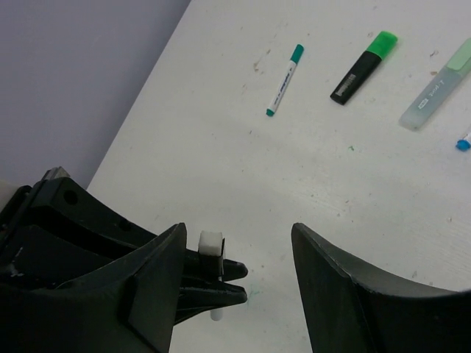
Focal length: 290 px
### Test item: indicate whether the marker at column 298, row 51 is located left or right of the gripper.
Right.

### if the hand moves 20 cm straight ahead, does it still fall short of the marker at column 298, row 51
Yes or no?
Yes.

